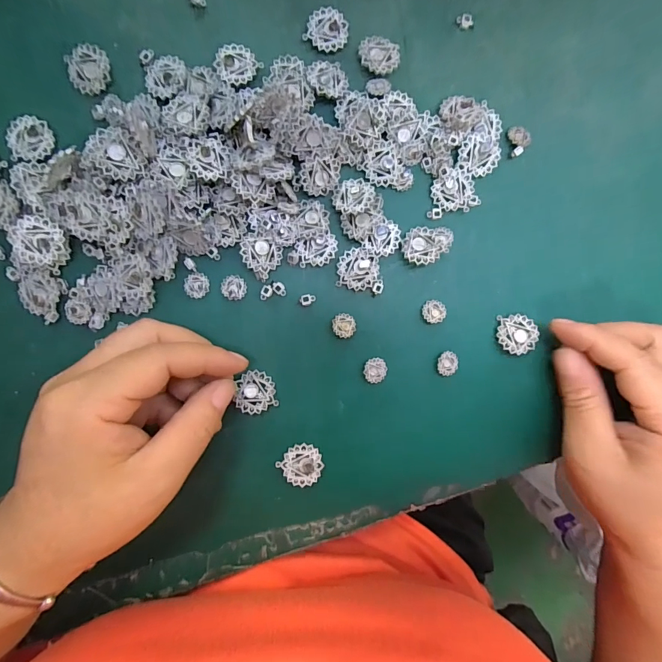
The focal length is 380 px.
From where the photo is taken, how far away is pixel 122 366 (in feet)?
0.527

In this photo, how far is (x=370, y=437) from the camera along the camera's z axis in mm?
223

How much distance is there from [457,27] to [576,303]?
17.5 cm

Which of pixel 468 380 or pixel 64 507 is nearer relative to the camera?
pixel 64 507

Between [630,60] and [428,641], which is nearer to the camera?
[428,641]

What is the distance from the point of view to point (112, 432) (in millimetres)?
152

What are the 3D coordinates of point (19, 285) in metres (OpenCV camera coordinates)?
(-0.166, -0.024, 0.204)

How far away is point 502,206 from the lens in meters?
0.225

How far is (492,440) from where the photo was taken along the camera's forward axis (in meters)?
0.228

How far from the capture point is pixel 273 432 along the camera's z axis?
0.218 meters

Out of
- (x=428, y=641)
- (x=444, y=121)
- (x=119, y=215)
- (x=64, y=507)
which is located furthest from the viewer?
(x=444, y=121)

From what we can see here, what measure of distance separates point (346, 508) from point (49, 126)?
10.51 inches

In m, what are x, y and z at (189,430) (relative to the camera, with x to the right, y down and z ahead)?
(-0.063, 0.044, 0.171)

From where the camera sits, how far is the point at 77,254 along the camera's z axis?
20.7cm

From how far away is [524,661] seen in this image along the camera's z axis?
177mm

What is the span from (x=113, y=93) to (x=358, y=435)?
23.1cm

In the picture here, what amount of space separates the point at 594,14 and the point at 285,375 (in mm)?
280

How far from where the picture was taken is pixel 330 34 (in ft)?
0.701

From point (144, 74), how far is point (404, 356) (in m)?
0.211

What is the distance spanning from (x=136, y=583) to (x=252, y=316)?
164 millimetres

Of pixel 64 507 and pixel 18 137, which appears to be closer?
pixel 64 507

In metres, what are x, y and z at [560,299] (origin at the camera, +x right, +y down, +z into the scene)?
(0.136, -0.019, 0.227)

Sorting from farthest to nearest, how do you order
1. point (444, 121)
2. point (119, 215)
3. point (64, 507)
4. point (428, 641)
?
point (444, 121) > point (119, 215) > point (428, 641) > point (64, 507)
